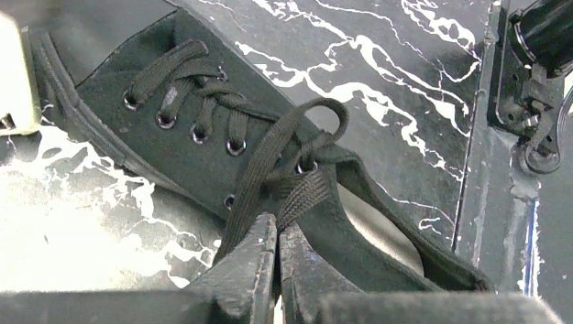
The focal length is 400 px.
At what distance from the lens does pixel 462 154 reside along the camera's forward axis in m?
0.290

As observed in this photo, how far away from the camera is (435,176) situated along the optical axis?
275 millimetres

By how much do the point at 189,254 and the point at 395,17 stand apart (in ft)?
0.770

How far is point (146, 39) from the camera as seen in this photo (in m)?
0.183

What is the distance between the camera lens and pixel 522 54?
338mm

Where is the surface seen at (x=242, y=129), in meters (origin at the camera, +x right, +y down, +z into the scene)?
(-0.019, -0.014, 0.176)

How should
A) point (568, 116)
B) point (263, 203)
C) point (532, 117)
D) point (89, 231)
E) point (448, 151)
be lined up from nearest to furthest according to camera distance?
point (263, 203) → point (89, 231) → point (448, 151) → point (532, 117) → point (568, 116)

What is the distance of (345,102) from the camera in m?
0.268

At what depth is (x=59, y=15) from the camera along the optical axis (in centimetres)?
17.4

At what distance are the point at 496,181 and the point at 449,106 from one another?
0.066 meters

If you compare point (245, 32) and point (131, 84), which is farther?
point (245, 32)

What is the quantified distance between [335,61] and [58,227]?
0.196m

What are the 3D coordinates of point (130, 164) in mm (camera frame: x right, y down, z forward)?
(-75, 1, 190)

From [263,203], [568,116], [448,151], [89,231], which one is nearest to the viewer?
[263,203]

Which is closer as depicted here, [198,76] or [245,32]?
[198,76]

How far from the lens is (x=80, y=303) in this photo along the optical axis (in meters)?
0.032

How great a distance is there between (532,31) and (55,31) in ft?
1.139

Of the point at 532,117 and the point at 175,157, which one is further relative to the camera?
the point at 532,117

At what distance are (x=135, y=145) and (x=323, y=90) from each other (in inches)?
5.22

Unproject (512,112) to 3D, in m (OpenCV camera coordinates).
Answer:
(0.180, -0.040, 0.317)

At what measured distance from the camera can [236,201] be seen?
171mm

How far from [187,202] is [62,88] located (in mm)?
80

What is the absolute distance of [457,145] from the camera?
29.1cm
